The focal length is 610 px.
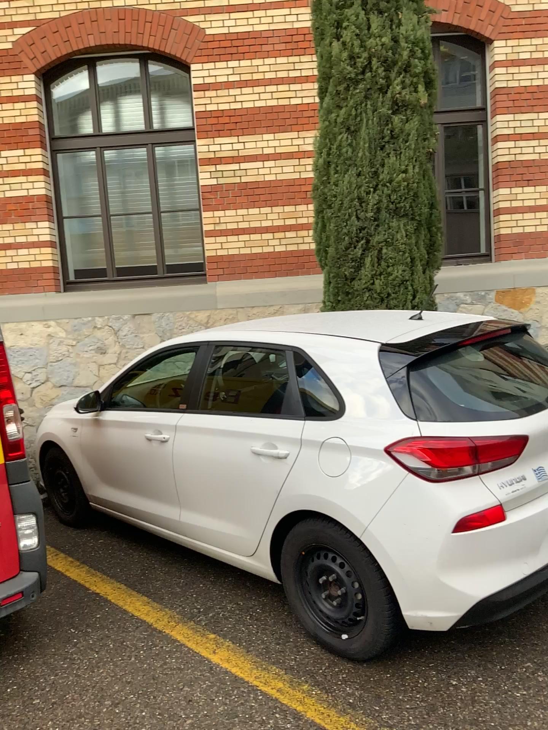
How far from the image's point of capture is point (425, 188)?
16.1 feet

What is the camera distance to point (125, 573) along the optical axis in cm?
363

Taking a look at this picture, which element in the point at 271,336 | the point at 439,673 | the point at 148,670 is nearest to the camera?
the point at 439,673

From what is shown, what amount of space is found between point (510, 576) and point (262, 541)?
115 cm

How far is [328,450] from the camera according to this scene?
2.64 meters

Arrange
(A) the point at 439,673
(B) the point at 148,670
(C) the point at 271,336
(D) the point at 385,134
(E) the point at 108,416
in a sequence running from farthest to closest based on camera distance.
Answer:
(D) the point at 385,134
(E) the point at 108,416
(C) the point at 271,336
(B) the point at 148,670
(A) the point at 439,673

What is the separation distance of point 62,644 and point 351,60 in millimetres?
4441

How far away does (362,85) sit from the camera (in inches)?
187

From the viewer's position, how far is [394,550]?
7.79 ft

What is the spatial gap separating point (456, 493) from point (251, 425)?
42.0 inches

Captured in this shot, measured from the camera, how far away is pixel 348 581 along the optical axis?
259 cm

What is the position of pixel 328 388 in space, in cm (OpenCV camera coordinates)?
(25, 14, 277)

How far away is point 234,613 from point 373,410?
1346 mm

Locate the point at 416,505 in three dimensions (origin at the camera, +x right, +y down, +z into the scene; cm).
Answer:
(56, 57, 235)

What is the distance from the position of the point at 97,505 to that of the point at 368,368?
2492 mm

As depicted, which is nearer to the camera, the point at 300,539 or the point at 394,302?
the point at 300,539

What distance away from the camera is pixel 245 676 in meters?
2.58

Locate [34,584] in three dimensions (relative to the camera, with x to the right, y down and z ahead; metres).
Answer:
(-1.10, 1.05, 2.81)

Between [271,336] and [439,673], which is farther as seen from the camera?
[271,336]

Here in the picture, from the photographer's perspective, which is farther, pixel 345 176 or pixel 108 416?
pixel 345 176

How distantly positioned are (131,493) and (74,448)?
74 cm

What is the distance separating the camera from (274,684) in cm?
251

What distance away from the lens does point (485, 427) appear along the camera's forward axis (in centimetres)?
240
